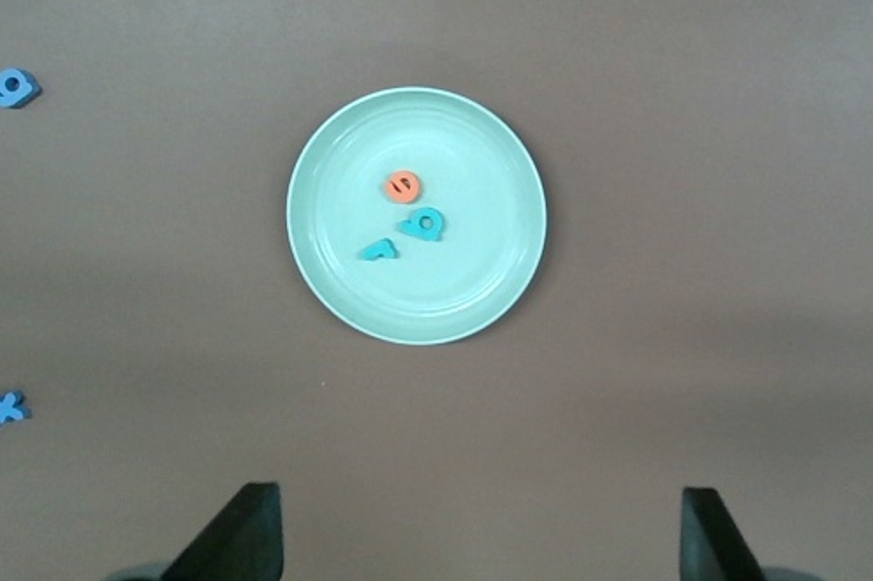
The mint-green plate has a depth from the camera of 55 centimetres.
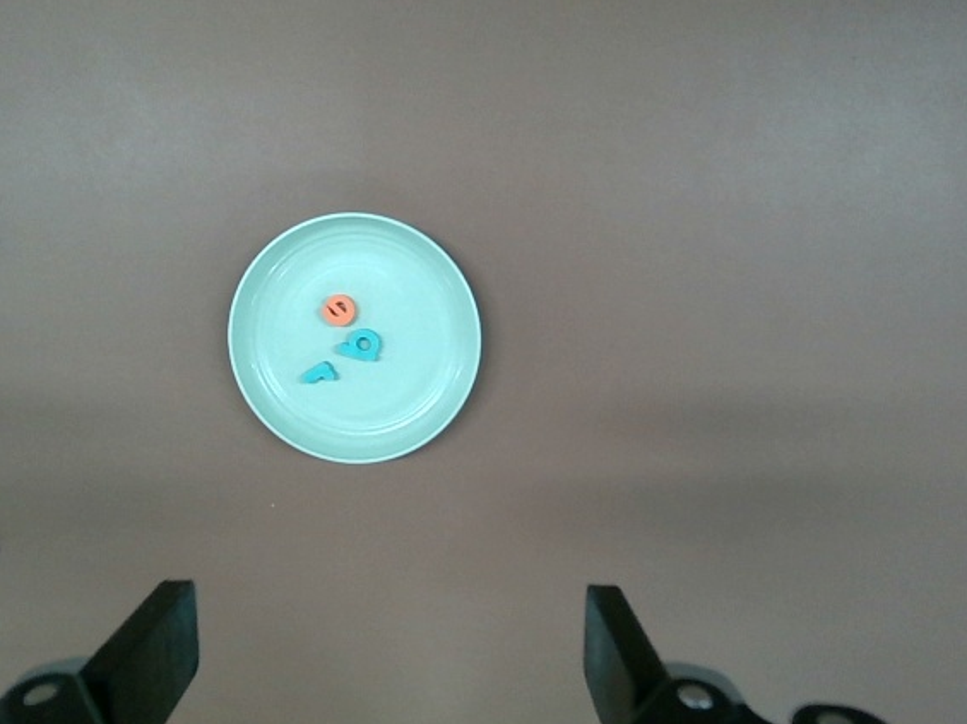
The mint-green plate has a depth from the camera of 55 centimetres.
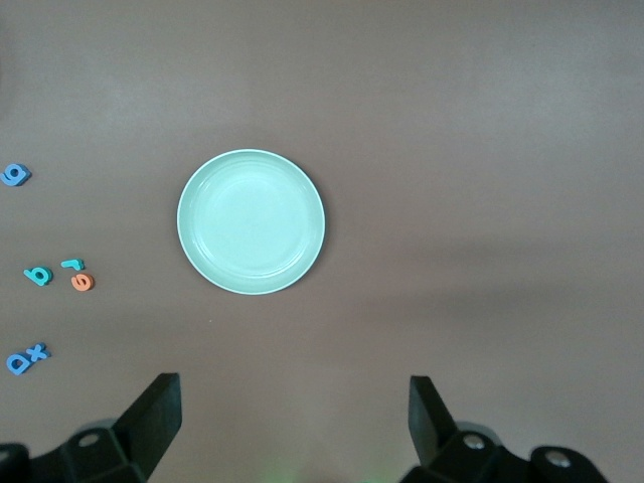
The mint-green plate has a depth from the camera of 54 centimetres.
